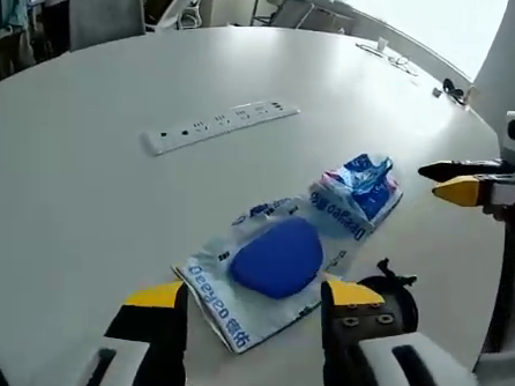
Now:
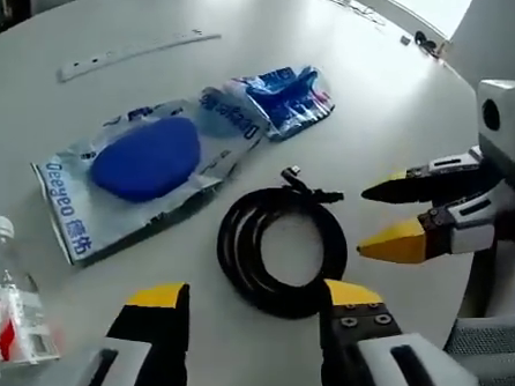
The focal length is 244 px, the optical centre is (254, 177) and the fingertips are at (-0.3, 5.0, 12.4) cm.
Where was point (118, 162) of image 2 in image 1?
[258, 264]
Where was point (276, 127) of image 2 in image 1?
[369, 222]
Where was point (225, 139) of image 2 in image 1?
[339, 239]
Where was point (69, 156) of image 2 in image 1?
[208, 258]
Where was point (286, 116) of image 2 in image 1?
[375, 210]
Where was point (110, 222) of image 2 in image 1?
[262, 318]
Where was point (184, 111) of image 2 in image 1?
[299, 210]
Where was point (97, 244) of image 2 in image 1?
[255, 337]
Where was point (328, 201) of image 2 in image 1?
[408, 283]
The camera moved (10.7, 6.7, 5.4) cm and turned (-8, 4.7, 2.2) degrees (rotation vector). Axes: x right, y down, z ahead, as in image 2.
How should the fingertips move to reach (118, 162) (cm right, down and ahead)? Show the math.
Match in image 1: (258, 264)
Lens distortion: too large to triangulate
Depth ≈ 19.3 cm
Right of the camera ≈ -12.2 cm
Down from the camera ≈ -1.4 cm
From the fingertips = (right, down, depth) - fingertips = (-12.2, -1.4, 19.3) - (-0.3, 5.0, 12.4) = (-11.9, -6.4, 6.9) cm
Is that point where the fingertips would close? no
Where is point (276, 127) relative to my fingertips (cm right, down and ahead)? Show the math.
Match in image 1: (369, 222)
Lens distortion: too large to triangulate
Depth ≈ 26.7 cm
Right of the camera = (x - centre x) * depth / focal length = (276 - 254) * 26.7 / 244 = 2.4 cm
Down from the camera = (y - centre y) * depth / focal length = (127 - 177) * 26.7 / 244 = -5.5 cm
From the fingertips = (right, down, depth) - fingertips = (2.4, -5.5, 26.7) - (-0.3, 5.0, 12.4) = (2.7, -10.5, 14.3) cm
Is that point where the fingertips would close? no
